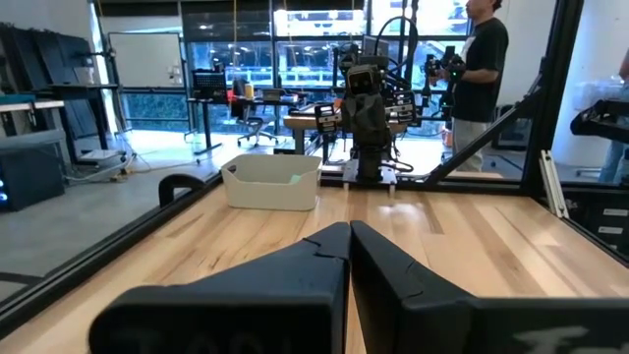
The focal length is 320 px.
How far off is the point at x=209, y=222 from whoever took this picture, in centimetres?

57.9 centimetres

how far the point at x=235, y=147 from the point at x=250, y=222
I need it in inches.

157.8 inches

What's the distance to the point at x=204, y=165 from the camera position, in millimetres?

3772 millimetres

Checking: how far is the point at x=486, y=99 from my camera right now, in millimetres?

1902 millimetres

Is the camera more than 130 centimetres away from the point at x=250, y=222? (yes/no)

No

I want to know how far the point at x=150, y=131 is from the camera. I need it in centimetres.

454.7 centimetres

